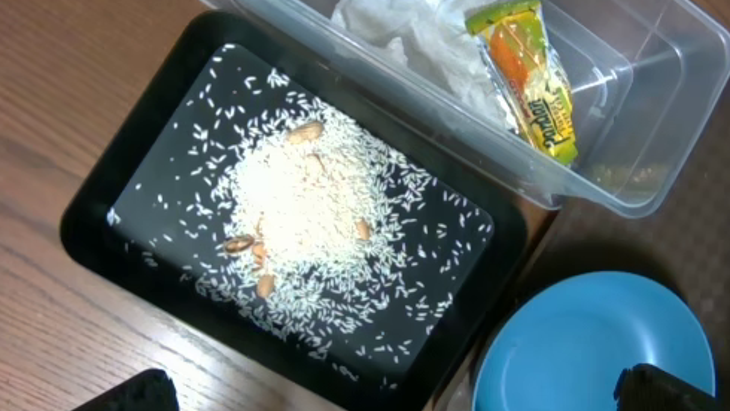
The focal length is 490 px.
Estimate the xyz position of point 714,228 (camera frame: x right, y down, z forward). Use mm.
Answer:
(309, 20, 406)

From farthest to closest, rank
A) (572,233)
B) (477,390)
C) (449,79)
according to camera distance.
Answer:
(572,233)
(477,390)
(449,79)

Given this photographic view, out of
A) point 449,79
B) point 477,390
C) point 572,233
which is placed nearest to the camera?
point 449,79

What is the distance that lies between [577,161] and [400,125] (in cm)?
14.7

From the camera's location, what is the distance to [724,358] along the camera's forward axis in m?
0.41

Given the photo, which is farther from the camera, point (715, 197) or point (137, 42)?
point (715, 197)

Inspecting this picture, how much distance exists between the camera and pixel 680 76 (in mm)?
316

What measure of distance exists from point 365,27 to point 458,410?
29.9 centimetres

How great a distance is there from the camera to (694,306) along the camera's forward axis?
40.5 centimetres

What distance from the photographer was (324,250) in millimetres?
363

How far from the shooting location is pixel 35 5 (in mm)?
338

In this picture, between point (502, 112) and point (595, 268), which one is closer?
point (502, 112)

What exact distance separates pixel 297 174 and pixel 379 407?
187 millimetres

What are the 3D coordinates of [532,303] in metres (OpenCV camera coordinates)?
(0.131, 0.076, 0.367)

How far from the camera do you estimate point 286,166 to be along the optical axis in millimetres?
357

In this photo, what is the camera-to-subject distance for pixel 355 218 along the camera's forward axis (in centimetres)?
36.5

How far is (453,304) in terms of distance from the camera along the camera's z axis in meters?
0.38

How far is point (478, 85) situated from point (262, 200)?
0.17 metres

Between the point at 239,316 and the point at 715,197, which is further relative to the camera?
the point at 715,197

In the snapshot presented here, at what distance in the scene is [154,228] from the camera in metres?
0.35

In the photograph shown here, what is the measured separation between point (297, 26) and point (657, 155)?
24.6cm

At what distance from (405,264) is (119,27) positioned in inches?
10.30

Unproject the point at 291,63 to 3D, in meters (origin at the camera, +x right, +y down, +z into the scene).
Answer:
(-0.052, -0.101, 0.353)
